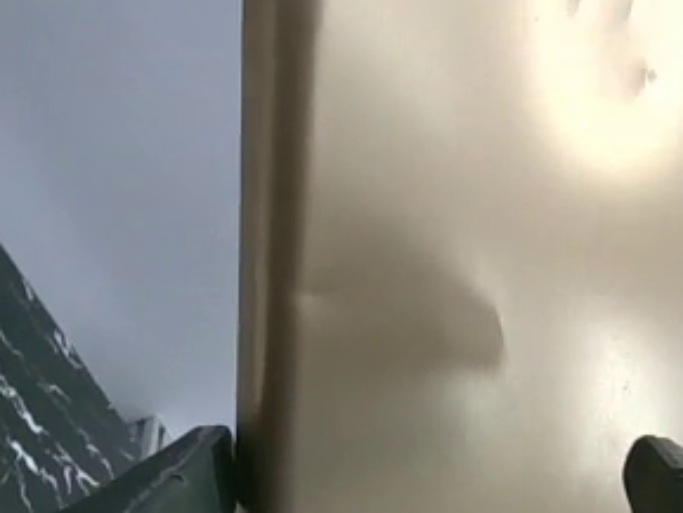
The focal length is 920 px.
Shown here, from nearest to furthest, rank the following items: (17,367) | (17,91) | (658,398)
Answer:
1. (658,398)
2. (17,367)
3. (17,91)

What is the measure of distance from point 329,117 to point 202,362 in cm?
76.9

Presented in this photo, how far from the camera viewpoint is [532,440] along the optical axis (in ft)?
0.53

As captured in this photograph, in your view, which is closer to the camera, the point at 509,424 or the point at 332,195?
the point at 332,195

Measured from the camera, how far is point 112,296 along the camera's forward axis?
32.33 inches

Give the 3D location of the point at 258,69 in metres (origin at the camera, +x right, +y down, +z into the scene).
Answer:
(-0.010, -0.023, 0.117)

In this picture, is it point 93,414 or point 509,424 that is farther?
point 93,414

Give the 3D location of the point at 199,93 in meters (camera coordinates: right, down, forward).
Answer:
(-0.108, -0.125, 0.746)

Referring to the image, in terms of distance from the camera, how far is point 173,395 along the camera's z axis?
0.88 m

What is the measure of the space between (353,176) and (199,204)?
2.227 feet

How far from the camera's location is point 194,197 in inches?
30.97

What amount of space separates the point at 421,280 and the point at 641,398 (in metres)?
0.07

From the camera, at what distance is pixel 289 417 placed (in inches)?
5.16

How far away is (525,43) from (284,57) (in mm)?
37

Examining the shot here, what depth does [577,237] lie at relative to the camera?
14.9cm

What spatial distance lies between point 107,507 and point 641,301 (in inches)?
3.99

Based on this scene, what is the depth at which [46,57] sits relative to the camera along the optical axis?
72.3 cm

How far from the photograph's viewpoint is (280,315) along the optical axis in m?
0.13

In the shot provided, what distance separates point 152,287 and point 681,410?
68.1 cm

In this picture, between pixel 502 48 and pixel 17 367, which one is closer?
pixel 502 48

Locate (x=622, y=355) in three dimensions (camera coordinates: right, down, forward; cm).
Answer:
(5.2, 1.8, 16.5)

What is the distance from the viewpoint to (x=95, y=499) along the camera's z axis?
0.11 metres

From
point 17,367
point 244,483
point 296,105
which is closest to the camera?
point 296,105
